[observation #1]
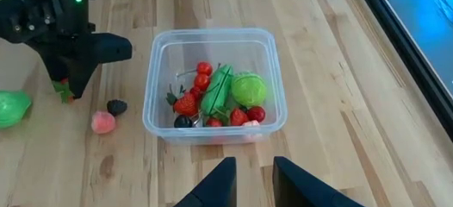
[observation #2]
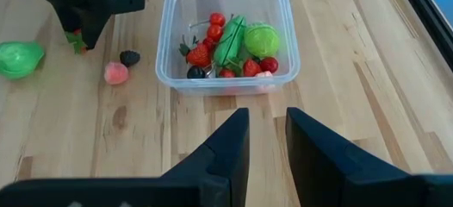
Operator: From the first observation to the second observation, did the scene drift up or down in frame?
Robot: Up
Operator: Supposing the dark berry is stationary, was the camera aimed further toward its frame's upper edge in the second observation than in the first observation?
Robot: No
